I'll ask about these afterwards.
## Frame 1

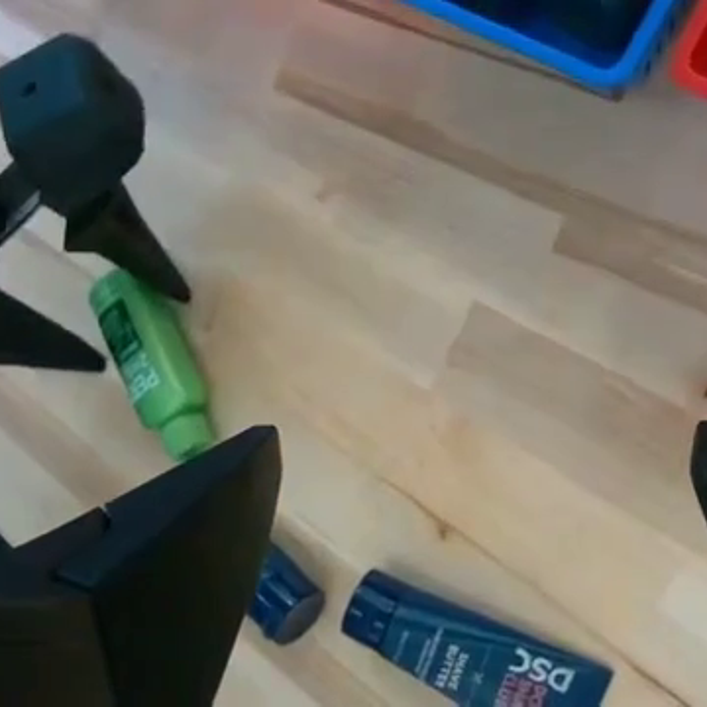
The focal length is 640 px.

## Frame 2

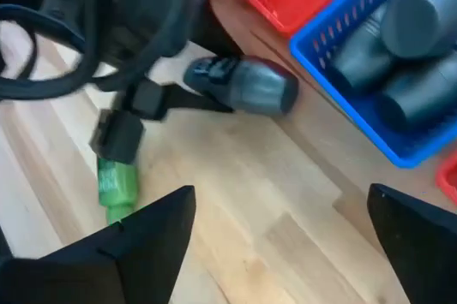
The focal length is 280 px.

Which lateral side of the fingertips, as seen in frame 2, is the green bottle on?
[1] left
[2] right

[1] left

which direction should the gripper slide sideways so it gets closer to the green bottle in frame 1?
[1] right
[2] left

[2] left

